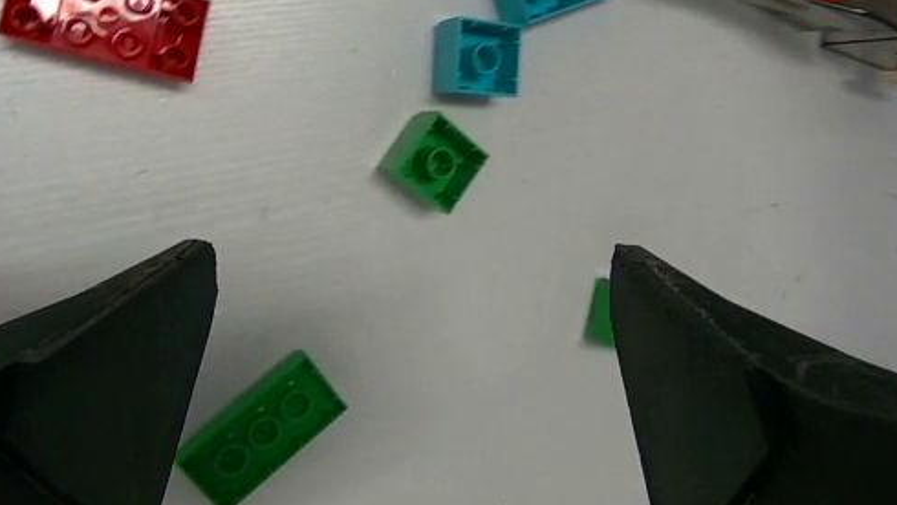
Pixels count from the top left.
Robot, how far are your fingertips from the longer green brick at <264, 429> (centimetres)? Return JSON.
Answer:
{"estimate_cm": 17.7}
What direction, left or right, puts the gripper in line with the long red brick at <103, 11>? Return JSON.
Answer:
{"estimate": "left"}
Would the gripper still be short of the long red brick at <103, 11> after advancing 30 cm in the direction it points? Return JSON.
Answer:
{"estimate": false}
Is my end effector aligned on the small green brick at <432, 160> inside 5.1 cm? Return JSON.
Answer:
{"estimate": false}
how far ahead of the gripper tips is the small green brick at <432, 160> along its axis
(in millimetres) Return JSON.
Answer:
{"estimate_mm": 120}
